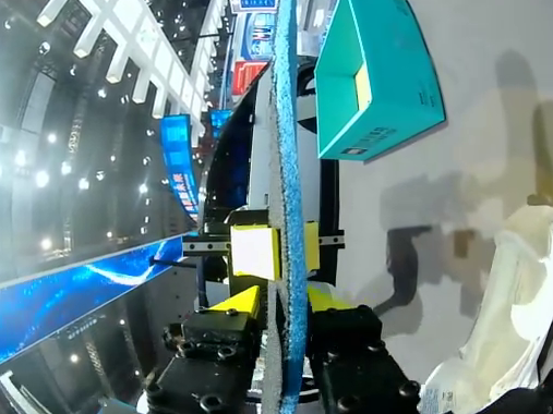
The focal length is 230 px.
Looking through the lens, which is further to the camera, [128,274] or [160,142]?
[160,142]

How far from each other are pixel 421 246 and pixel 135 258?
6558 mm

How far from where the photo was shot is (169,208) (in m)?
6.619

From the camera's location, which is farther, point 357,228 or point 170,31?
point 170,31

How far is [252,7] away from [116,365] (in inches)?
439.10

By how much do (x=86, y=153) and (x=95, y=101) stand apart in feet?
4.094

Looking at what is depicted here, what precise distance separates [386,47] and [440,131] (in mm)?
160

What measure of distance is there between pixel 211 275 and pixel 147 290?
441.8cm

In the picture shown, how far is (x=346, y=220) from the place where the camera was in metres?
0.812

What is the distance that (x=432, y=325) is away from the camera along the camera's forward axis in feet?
0.936

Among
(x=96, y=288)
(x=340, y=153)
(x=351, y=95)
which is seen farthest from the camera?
(x=96, y=288)

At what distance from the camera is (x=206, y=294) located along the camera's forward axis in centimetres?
262.0

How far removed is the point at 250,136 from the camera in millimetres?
2681

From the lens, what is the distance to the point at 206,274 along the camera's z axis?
2.715m

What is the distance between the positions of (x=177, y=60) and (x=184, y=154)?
311.8cm

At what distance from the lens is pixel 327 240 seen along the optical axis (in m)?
0.183

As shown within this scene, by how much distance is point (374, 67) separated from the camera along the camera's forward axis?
0.868 ft

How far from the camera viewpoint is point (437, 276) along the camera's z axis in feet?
0.975

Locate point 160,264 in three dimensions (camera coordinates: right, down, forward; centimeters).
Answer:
(-327.5, 162.1, 584.2)

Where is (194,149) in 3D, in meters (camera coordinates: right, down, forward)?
(-2.379, -1.655, 6.294)

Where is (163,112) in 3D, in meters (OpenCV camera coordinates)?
(-3.349, -2.757, 5.827)

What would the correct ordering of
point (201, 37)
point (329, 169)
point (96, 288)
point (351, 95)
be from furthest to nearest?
1. point (201, 37)
2. point (96, 288)
3. point (329, 169)
4. point (351, 95)
